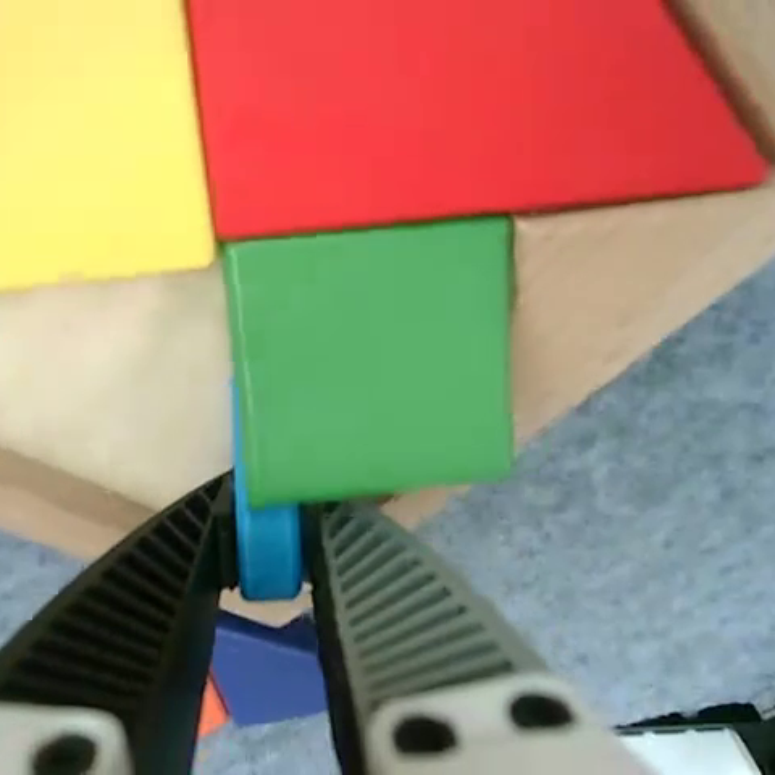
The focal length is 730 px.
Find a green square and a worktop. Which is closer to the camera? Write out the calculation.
Green square: pixel (372, 364), depth: about 9.5 cm
Worktop: pixel (678, 454), depth: about 14.0 cm
Compare the depths: 9.5 < 14.0
Closer to the camera: green square
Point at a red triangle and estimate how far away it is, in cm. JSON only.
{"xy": [452, 97], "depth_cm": 7.8}
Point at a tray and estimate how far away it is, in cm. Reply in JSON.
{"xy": [2, 389], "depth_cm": 10.4}
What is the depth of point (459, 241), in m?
0.089
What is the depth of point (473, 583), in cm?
16.0
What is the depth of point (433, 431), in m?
0.099
